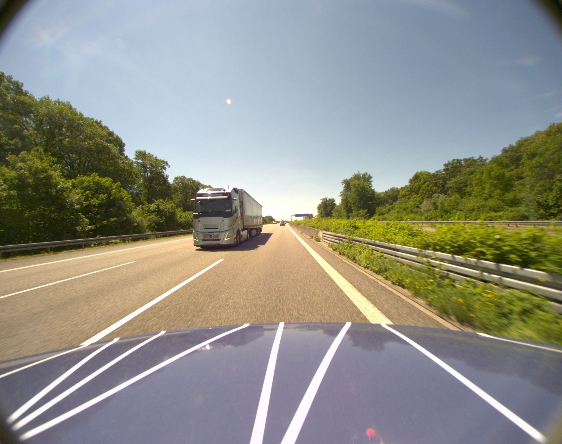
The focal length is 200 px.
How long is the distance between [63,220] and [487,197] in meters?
52.9

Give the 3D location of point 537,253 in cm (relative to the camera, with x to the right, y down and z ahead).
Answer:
(344, 39, 266)

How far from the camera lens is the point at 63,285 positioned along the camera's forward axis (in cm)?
568

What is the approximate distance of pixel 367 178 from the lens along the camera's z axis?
248ft

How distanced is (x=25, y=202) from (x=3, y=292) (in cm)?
1539

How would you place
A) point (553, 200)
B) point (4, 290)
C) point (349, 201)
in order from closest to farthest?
point (4, 290), point (553, 200), point (349, 201)

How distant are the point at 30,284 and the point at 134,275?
8.94 feet

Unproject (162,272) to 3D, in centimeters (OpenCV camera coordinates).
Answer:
(-416, 168, 686)

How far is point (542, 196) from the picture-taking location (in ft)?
68.0

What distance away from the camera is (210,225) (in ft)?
37.3

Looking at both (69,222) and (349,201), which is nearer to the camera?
(69,222)

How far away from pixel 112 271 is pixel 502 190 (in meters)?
46.9

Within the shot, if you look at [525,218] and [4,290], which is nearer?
[4,290]

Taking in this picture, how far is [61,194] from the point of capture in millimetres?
15373

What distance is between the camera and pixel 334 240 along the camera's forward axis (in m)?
11.1

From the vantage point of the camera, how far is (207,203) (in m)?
12.3

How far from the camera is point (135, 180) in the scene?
64843mm

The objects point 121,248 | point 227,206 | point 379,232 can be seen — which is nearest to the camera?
point 379,232

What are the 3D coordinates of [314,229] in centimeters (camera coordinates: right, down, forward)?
(294, 52, 1818)

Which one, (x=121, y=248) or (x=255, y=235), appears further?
(x=255, y=235)

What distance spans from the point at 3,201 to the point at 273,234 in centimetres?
2096

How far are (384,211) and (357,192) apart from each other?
1089 cm

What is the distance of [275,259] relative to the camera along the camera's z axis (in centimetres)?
869
